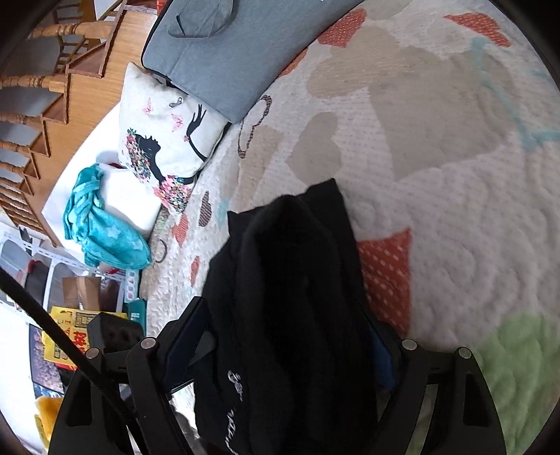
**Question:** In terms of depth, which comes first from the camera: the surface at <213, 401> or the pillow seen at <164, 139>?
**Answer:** the surface at <213, 401>

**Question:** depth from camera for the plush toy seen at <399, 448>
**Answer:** not in view

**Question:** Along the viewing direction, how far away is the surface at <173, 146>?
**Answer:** approx. 0.409 m

